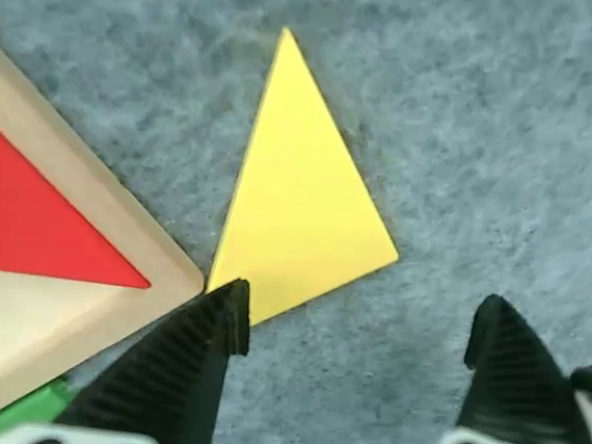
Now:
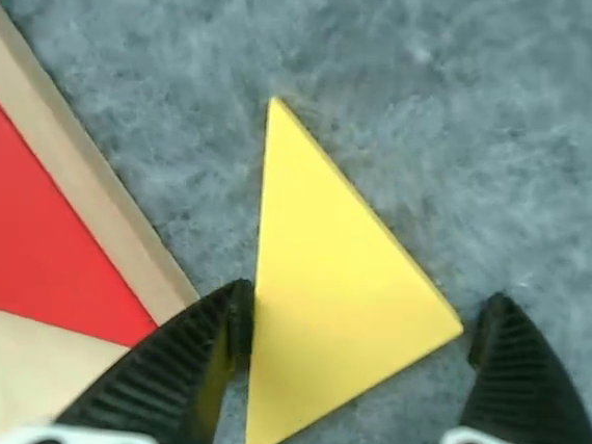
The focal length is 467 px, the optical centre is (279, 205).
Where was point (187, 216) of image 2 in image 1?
[141, 155]
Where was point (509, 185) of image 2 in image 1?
[433, 107]
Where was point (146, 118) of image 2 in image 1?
[88, 56]
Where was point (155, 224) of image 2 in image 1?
[109, 164]
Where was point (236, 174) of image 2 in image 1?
[190, 110]
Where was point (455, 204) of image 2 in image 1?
[388, 128]
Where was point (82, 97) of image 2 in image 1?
[12, 35]
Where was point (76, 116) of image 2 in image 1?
[10, 57]
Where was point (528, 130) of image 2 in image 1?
[449, 60]
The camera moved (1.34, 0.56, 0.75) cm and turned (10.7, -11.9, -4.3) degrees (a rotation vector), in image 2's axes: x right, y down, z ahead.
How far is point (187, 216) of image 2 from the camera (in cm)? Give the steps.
In image 1: (141, 155)
Lens distortion: small
With the camera's turn undone = (141, 155) rotated by (-10.7, 11.9, 4.3) degrees = (243, 237)
Disparity in x = 243 − 187 = 56 px
Pixels from centre = 243 − 279 = -36 px
Depth = (focal length × move right − pixels from centre × move ahead) ÷ disparity = (467 × 1.34 − (-36) × 0.75) ÷ 56 = (625.78 − (-27)) ÷ 56 = 652.78 ÷ 56 = 11.7 cm
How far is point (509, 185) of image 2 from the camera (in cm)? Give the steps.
In image 1: (433, 107)
Lens distortion: small
With the camera's turn undone = (433, 107) rotated by (-10.7, 11.9, 4.3) degrees = (550, 207)
Disparity in x = 550 − 509 = 41 px
Pixels from centre = 550 − 279 = 271 px
Depth = (focal length × move right − pixels from centre × move ahead) ÷ disparity = (467 × 1.34 − 271 × 0.75) ÷ 41 = (625.78 − 203.25) ÷ 41 = 422.53 ÷ 41 = 10.3 cm
